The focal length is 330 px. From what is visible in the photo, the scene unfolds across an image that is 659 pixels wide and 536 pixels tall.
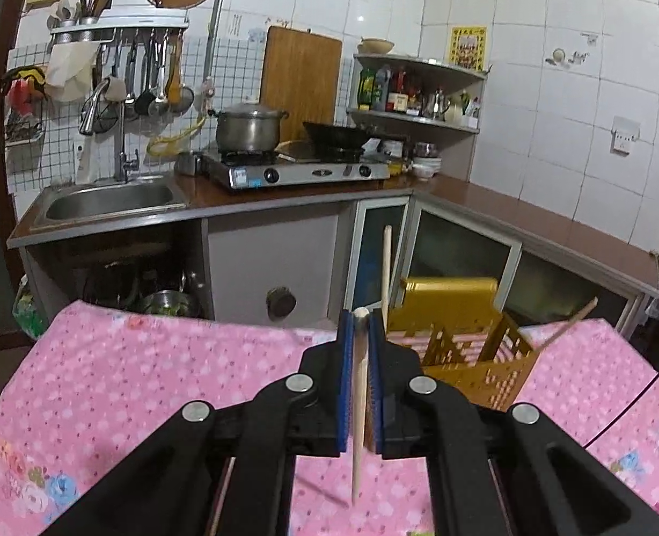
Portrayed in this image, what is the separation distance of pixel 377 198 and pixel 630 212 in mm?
1219

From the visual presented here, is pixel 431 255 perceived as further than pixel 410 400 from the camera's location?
Yes

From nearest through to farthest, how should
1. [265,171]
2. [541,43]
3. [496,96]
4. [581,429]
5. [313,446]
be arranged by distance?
1. [313,446]
2. [581,429]
3. [265,171]
4. [541,43]
5. [496,96]

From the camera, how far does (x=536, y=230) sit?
1.05m

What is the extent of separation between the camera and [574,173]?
4.083ft

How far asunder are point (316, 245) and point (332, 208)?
15.8cm

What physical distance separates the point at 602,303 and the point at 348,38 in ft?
5.69

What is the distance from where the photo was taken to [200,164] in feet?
4.04

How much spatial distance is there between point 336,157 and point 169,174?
2.308 feet

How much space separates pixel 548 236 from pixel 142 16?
70.24 inches

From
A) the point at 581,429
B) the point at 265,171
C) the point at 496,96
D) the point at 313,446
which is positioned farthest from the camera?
the point at 496,96

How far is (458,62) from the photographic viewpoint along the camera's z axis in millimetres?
1583

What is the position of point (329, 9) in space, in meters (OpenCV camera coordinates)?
(-0.034, -1.319, 1.335)

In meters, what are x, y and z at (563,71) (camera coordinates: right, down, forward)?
(1.142, -0.954, 1.113)

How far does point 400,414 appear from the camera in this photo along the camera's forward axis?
70 millimetres

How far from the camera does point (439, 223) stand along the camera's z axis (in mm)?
1343

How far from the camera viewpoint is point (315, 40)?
1368 mm

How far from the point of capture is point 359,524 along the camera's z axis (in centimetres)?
23.0

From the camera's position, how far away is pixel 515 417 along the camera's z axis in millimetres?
59

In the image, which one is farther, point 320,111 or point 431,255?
point 320,111

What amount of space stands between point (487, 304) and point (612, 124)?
1.49 metres

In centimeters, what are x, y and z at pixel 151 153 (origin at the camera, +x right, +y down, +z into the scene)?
(-74.1, -44.5, 116.4)

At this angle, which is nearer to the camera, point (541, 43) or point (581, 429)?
point (581, 429)
